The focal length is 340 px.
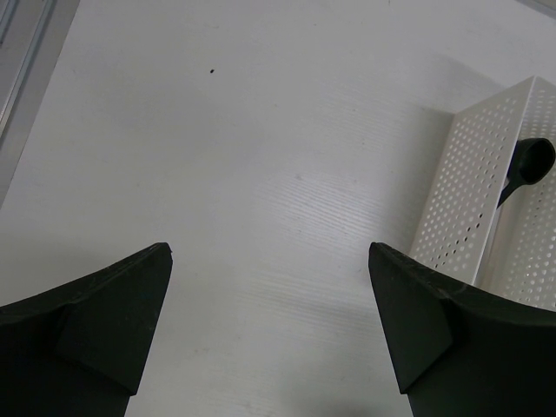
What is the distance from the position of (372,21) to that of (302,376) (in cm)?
38.6

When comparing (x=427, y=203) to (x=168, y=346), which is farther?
(x=427, y=203)

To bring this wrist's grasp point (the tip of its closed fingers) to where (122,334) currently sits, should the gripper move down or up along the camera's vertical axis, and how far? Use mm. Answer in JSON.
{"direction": "down", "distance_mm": 22}

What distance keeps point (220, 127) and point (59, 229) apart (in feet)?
0.570

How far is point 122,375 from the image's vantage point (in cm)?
10.6

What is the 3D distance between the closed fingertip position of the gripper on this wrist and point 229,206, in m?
0.189

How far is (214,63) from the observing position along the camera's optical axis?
1.106 feet

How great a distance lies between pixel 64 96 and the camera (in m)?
0.309

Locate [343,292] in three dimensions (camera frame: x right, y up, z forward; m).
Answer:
(0.065, -0.081, 0.349)

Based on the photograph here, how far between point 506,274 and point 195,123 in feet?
1.206

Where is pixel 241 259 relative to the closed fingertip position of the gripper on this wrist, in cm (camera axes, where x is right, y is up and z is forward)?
(-3.2, -2.8, 18.1)

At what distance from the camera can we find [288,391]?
332 mm

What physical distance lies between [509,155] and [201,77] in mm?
287

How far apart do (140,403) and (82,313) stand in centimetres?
27.6

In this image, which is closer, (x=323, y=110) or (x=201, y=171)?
(x=201, y=171)

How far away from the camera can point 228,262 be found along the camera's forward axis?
1.077 ft

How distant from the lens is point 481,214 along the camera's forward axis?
0.934ft

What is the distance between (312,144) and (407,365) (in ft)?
0.894

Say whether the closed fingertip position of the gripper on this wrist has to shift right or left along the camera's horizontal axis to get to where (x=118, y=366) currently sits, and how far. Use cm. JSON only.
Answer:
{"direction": "left", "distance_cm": 4.4}

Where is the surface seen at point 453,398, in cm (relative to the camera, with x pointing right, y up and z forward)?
(4.1, -4.3, 7.9)

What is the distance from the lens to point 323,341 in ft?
1.120

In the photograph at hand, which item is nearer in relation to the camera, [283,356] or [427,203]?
[283,356]

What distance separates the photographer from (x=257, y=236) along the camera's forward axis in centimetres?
33.5

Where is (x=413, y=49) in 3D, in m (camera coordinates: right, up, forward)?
(0.150, 0.185, 0.382)

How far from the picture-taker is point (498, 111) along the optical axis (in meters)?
0.315
